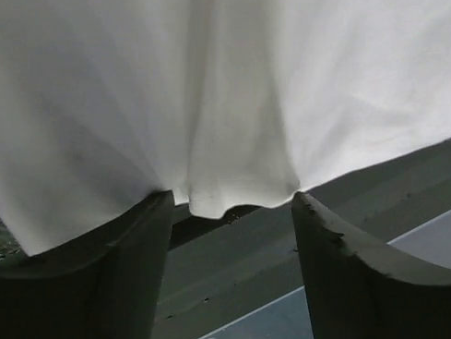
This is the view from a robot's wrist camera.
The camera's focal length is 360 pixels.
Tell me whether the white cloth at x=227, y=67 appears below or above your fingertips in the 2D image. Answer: above
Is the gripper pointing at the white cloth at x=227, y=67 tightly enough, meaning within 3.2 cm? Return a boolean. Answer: false
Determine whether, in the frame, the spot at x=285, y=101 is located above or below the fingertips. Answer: above
